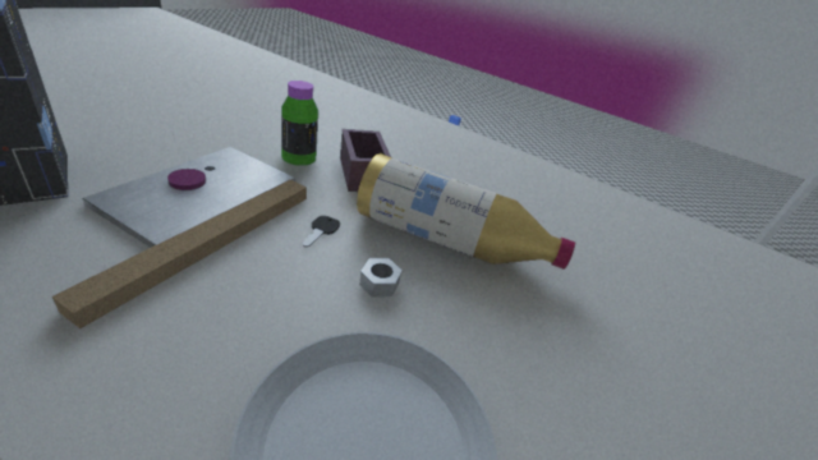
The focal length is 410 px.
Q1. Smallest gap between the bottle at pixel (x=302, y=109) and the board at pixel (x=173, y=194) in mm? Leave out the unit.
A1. 33

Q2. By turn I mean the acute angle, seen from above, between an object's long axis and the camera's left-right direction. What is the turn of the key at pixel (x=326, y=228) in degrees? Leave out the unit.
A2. 69

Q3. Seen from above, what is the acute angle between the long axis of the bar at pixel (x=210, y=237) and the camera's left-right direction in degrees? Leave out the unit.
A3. 61

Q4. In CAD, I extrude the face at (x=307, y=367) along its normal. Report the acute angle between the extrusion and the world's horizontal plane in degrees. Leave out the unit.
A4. 49

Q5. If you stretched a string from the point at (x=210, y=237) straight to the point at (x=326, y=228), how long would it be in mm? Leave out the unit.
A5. 110

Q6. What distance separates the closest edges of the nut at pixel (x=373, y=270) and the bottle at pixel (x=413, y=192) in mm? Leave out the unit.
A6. 51

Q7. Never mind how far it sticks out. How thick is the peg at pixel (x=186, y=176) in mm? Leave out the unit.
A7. 36

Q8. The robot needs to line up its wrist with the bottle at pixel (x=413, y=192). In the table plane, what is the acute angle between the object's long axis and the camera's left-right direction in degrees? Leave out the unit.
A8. 21

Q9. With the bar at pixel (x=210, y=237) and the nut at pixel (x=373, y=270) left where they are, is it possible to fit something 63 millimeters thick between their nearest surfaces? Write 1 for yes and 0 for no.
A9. 1

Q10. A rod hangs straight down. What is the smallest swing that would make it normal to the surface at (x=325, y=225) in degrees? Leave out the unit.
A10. 1

